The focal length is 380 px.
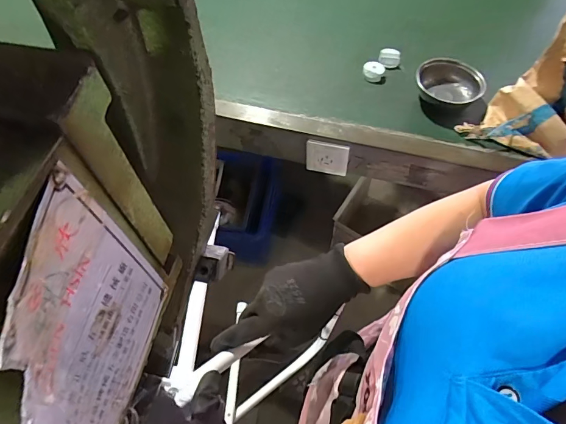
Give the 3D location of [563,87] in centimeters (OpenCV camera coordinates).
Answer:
(50.0, -22.3, 63.7)

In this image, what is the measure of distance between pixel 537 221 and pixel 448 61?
70.8cm

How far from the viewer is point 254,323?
38.0cm

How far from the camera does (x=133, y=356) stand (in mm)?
179

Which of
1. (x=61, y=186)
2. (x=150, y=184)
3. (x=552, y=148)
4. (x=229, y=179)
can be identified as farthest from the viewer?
(x=229, y=179)

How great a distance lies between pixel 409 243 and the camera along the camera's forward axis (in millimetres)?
398

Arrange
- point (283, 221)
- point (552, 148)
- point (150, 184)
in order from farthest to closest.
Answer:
1. point (283, 221)
2. point (552, 148)
3. point (150, 184)

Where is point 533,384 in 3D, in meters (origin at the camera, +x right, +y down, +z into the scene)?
(0.119, 0.082, 0.177)

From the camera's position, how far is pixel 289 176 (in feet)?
5.741

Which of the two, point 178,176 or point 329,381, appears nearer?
point 178,176

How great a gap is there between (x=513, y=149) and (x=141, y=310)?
0.763 meters

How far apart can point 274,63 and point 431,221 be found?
0.765 meters

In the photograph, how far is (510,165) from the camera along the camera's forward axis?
695 mm

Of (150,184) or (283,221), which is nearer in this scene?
(150,184)

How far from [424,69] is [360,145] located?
250 mm

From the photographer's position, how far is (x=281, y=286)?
0.393m

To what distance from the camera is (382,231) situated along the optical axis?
1.362 feet

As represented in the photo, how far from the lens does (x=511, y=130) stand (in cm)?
72.3

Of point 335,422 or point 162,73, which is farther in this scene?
point 335,422

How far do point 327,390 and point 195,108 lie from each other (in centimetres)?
34.1

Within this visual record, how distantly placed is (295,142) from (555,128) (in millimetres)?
502

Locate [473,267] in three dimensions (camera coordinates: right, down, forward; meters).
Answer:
(0.123, 0.036, 0.240)

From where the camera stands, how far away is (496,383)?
0.187 meters
